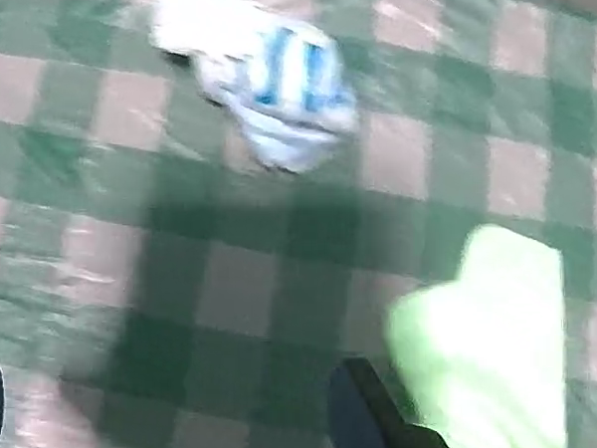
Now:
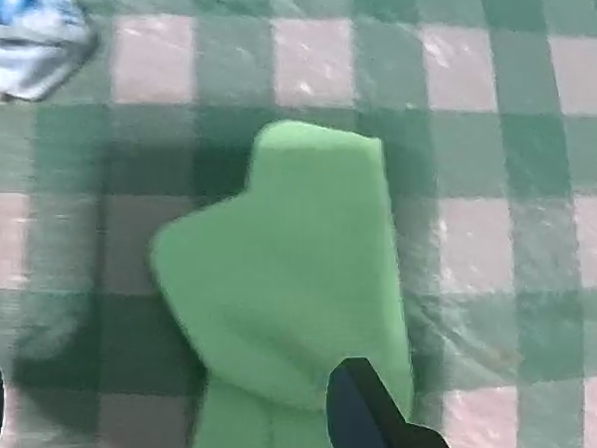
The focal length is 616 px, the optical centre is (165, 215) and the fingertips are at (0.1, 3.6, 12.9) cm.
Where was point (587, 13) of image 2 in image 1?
out of view
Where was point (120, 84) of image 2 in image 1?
[368, 172]
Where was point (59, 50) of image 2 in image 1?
[338, 139]
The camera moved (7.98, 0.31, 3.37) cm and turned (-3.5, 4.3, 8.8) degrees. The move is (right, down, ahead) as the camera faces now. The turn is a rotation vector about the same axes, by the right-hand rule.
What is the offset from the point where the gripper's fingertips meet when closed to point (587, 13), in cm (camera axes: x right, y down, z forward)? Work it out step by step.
In image 1: out of view, so can't triangulate
Estimated depth ≈ 21.2 cm
Right of the camera ≈ 18.5 cm
Down from the camera ≈ -8.8 cm
Offset = (right, down, depth) - fingertips = (18.5, -8.8, 21.2) - (0.1, 3.6, 12.9) = (18.4, -12.4, 8.3) cm
Would closing now pinch that exact spot? no
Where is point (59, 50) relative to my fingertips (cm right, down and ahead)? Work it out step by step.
In image 1: (338, 139)
Lens distortion: small
With the camera's turn undone = (338, 139) rotated by (3.5, -4.3, -8.8) degrees = (274, 80)
Shift in x = 274 - 59 = 215 px
Pixels from centre = 274 - 165 = 109 px
Depth = (focal length * move right - pixels from centre * move ahead) / shift = (616 * 7.98 - 109 * 3.37) / 215 = (4915.68 - 367.33) / 215 = 4548.35 / 215 = 21.2 cm
Right of the camera ≈ -3.8 cm
Down from the camera ≈ -5.9 cm
Offset = (right, down, depth) - fingertips = (-3.8, -5.9, 21.2) - (0.1, 3.6, 12.9) = (-3.9, -9.5, 8.3) cm
Would closing now pinch that exact spot? no
